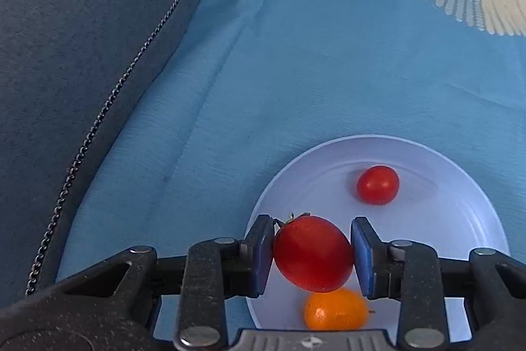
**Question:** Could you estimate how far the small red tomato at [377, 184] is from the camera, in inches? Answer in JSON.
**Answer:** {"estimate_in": 10.7}

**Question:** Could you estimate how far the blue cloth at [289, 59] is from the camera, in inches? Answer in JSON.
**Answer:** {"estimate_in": 13.8}

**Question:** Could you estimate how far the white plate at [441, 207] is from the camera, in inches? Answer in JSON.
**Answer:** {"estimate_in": 11.4}

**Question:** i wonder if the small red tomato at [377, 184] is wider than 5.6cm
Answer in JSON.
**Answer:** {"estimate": false}

